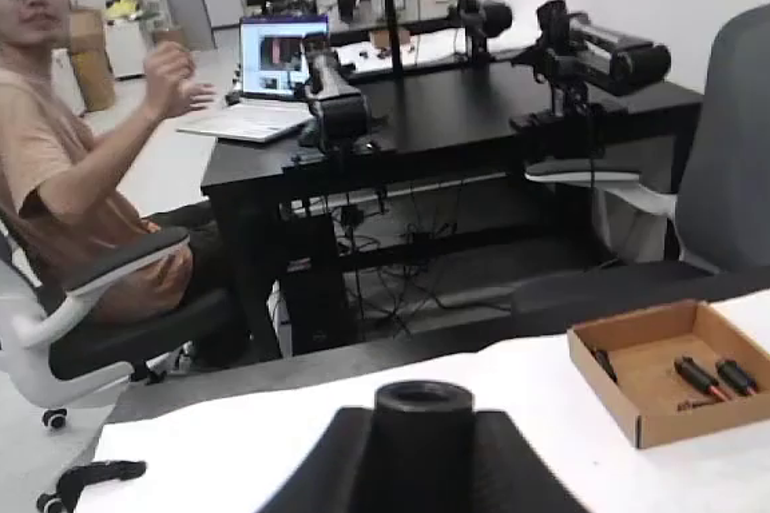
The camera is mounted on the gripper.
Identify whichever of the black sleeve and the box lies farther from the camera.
The box
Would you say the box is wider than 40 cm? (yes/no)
No
